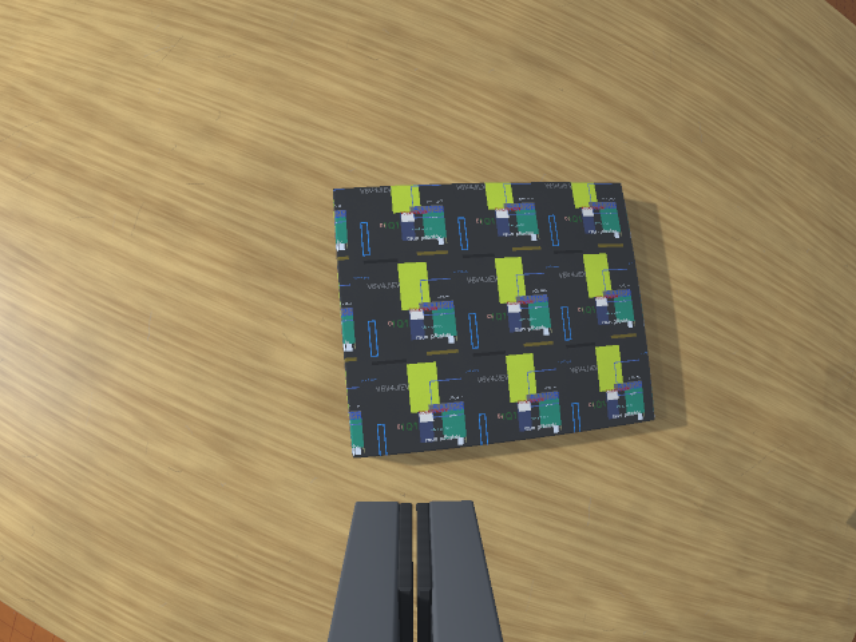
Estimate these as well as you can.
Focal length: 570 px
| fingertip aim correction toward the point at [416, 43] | right 0.4 centimetres, then up 11.8 centimetres |
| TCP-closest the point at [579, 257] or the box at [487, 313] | the box |
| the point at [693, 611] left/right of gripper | right |
